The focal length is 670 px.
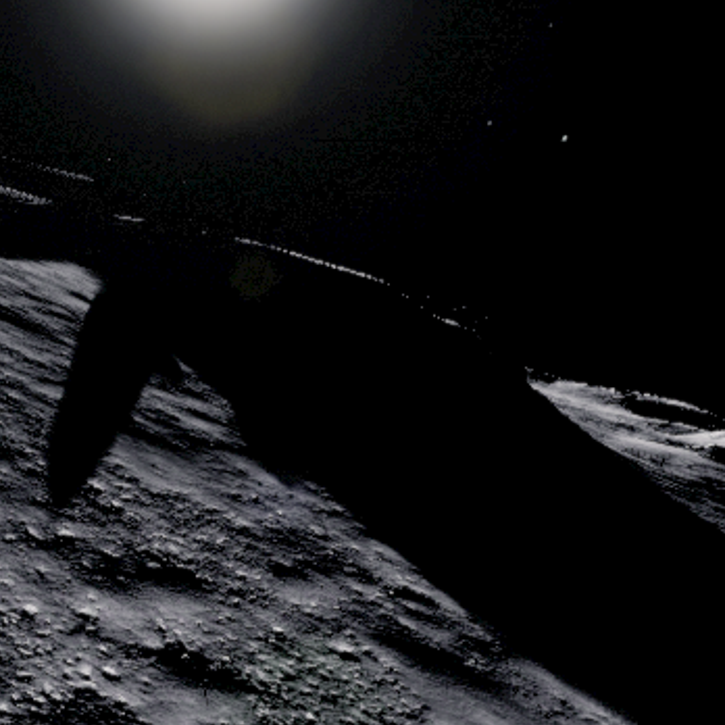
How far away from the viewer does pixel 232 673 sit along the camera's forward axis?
166 inches

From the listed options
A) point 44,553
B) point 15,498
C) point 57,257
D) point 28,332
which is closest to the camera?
point 44,553

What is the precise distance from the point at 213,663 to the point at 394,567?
3.45 meters

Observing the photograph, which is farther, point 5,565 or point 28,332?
point 28,332

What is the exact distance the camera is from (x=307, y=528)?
24.0 feet

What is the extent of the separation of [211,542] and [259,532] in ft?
2.64

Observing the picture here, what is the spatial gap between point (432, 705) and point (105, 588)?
2.57 metres

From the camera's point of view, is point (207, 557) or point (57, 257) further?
point (57, 257)

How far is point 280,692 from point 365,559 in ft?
9.88

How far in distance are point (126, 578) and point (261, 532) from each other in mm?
2097

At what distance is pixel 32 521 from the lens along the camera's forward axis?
15.6 ft

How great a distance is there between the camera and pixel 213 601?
16.2ft

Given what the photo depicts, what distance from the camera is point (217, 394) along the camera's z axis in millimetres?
11337

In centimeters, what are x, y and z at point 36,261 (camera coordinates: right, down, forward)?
(-856, -261, 1632)

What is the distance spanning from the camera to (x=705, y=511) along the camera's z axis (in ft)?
93.9

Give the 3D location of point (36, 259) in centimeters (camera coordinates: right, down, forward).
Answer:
(-872, -271, 1663)

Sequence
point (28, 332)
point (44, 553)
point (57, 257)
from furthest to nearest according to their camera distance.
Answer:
point (57, 257), point (28, 332), point (44, 553)

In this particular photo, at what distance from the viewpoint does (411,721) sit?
4711mm

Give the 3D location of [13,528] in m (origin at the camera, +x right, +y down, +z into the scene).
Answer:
(-2.59, 1.23, 4.56)

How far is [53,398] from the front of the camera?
7.47 m

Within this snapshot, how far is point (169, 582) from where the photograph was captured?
16.1 ft

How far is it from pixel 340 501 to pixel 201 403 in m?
2.97
